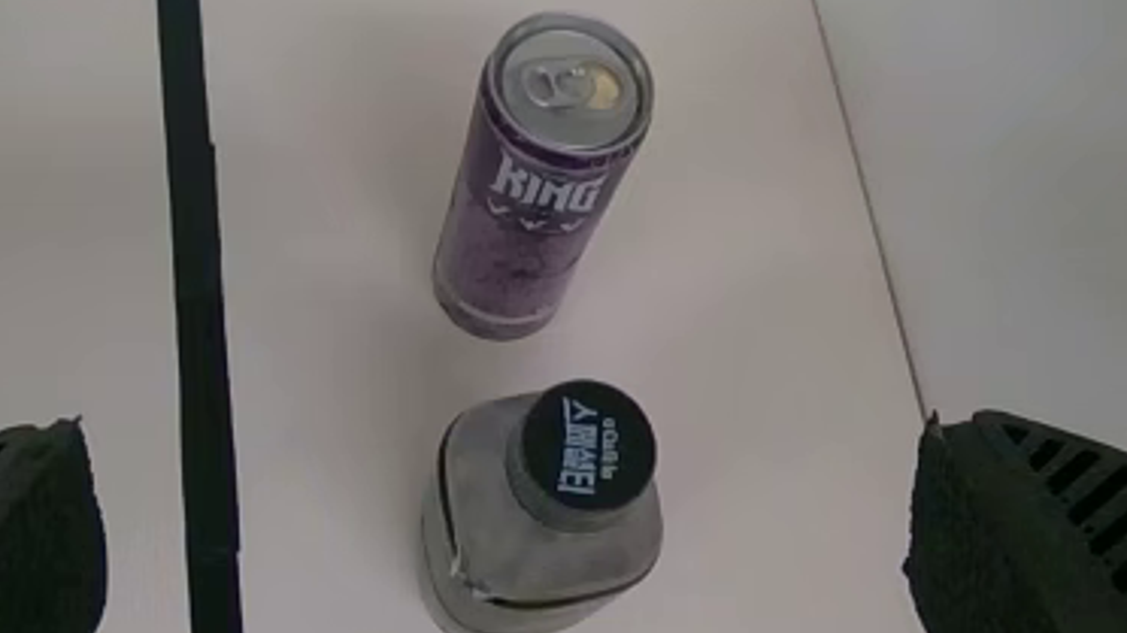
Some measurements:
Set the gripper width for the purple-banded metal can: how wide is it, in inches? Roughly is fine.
~2 inches

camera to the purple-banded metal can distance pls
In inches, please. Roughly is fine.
~15 inches

